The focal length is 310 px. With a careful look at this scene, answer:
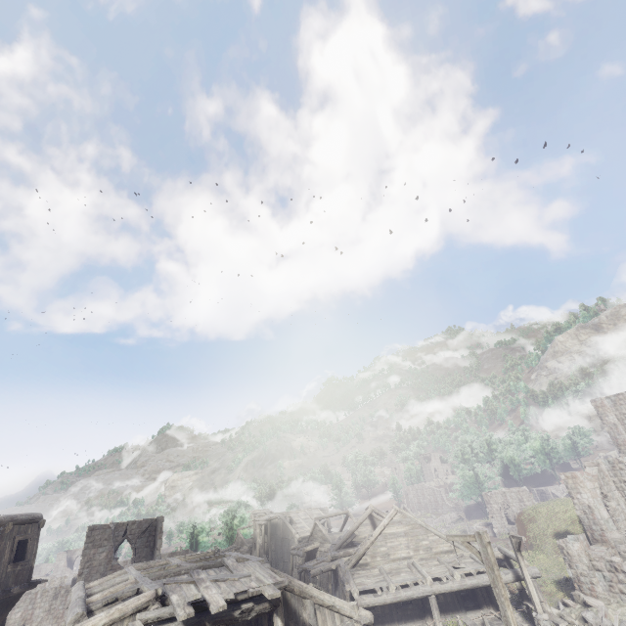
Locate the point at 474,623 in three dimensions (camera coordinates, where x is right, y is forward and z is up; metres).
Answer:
(9.60, 18.56, -18.42)

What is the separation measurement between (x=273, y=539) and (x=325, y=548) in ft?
60.2

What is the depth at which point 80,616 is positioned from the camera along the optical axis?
31.3 feet

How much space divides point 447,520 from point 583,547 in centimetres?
5542

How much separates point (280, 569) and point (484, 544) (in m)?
51.5

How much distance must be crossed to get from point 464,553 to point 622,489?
610 inches

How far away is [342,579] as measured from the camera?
843 inches

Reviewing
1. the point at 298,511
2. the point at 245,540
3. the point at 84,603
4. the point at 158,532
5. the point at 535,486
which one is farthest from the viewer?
the point at 535,486

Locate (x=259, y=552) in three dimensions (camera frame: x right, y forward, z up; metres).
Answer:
(-8.79, 51.59, -39.42)

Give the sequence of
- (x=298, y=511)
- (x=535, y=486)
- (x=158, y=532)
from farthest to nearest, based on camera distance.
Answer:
(x=535, y=486)
(x=298, y=511)
(x=158, y=532)

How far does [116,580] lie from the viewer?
14.8 m

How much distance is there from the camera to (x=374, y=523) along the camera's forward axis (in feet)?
111

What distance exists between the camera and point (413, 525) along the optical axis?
22.3 metres

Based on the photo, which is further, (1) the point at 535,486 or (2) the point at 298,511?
(1) the point at 535,486

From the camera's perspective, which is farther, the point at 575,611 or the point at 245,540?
the point at 245,540

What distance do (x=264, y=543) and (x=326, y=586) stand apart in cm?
1749

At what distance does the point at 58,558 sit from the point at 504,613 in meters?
96.9

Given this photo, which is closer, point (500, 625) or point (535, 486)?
point (500, 625)

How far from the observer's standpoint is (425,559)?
69.6 ft

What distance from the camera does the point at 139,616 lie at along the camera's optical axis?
385 inches

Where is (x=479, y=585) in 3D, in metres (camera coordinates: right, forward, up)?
(10.05, 18.86, -16.41)

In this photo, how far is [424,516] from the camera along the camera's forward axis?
72500 mm

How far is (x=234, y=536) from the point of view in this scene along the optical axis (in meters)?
70.6
